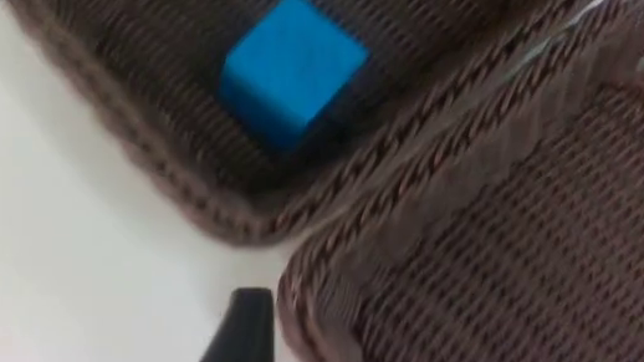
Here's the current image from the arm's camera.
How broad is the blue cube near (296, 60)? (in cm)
Approx. 6.7 cm

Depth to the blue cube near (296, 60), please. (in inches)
Approx. 14.0 in

